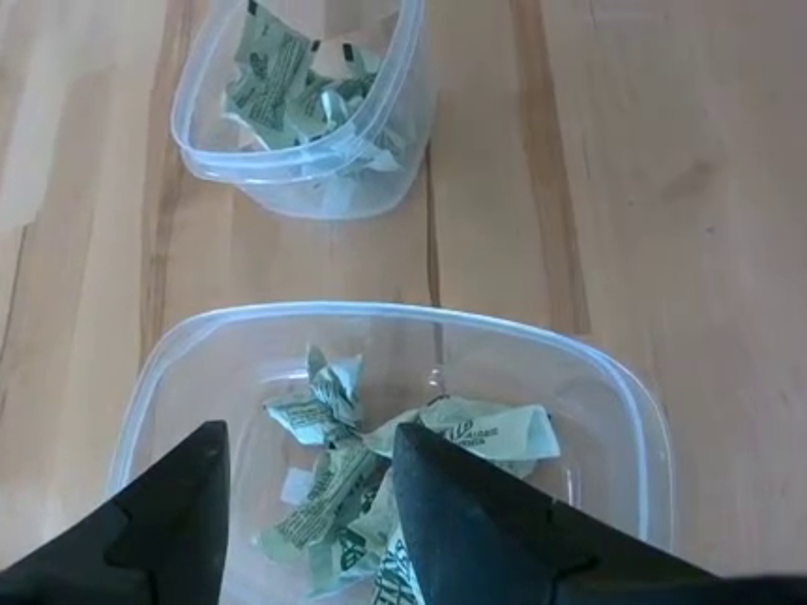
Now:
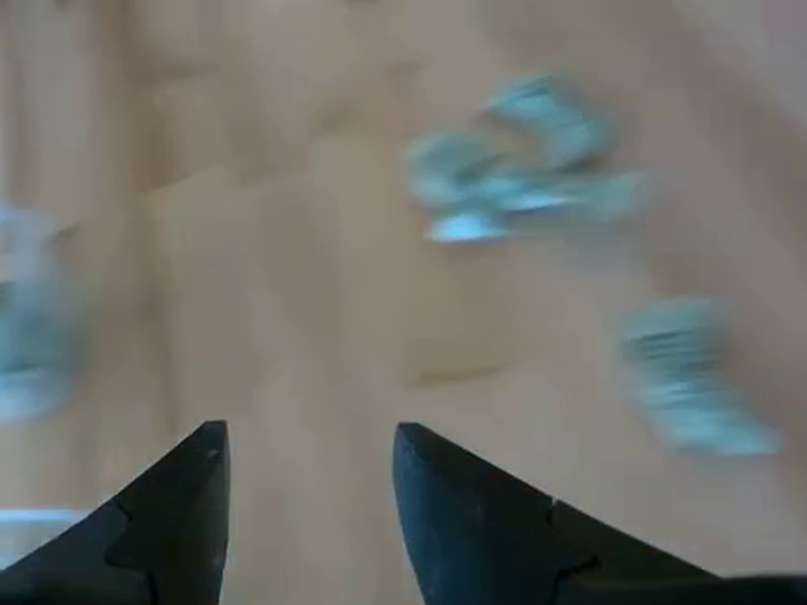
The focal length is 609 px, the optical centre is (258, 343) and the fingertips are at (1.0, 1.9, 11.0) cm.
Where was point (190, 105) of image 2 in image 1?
out of view
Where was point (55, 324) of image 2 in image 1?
[416, 105]
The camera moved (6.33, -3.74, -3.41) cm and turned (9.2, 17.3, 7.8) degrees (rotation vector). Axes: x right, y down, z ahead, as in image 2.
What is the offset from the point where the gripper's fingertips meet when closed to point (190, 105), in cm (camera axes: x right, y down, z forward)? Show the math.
Match in image 1: out of view, so can't triangulate
Depth by eye ~ 32.0 cm
Right of the camera = (x - centre x) * depth / focal length = (190 - 258) * 32.0 / 609 = -3.6 cm
Down from the camera = (y - centre y) * depth / focal length = (105 - 343) * 32.0 / 609 = -12.5 cm
Offset = (right, down, depth) - fingertips = (-3.6, -12.5, 32.0) - (1.0, 1.9, 11.0) = (-4.6, -14.4, 21.0) cm
Would the fingertips close on that exact spot? no
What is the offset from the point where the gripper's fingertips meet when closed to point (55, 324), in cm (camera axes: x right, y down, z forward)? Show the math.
Match in image 1: (416, 105)
Lens distortion: small
Corrected for the turn = (416, 105) rotated by (-9.2, -17.3, -7.8) degrees = (201, 211)
Shift in x = 201 - 55 = 146 px
Pixels from centre = 201 - 258 = -57 px
Depth = (focal length * move right - pixels from centre * move ahead) / shift = (609 * 6.33 - (-57) * (-3.41)) / 146 = (3854.97 - 194.37) / 146 = 3660.6 / 146 = 25.1 cm
Right of the camera = (x - centre x) * depth / focal length = (55 - 258) * 25.1 / 609 = -8.4 cm
Down from the camera = (y - centre y) * depth / focal length = (324 - 343) * 25.1 / 609 = -0.8 cm
Offset = (right, down, depth) - fingertips = (-8.4, -0.8, 25.1) - (1.0, 1.9, 11.0) = (-9.4, -2.7, 14.1) cm
Would the fingertips close on that exact spot? no
